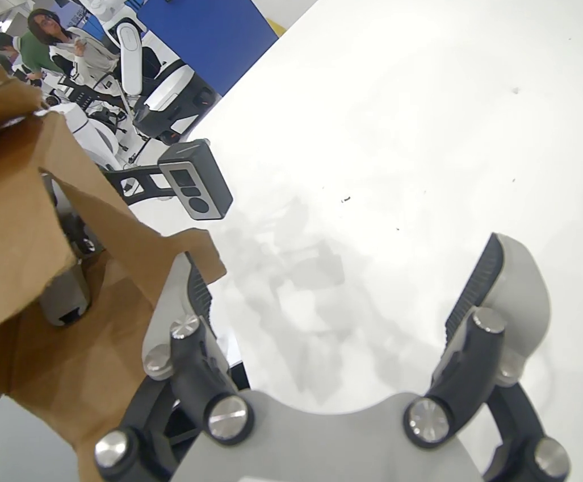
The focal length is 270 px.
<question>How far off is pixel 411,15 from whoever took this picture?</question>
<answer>372 millimeters</answer>
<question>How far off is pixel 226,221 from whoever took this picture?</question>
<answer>439 millimeters</answer>
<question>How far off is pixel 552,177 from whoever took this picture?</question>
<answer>200 millimeters</answer>
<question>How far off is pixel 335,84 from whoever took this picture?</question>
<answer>412 millimeters</answer>
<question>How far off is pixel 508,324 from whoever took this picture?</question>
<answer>68 millimeters</answer>
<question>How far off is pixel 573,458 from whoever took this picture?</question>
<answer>140 millimeters</answer>
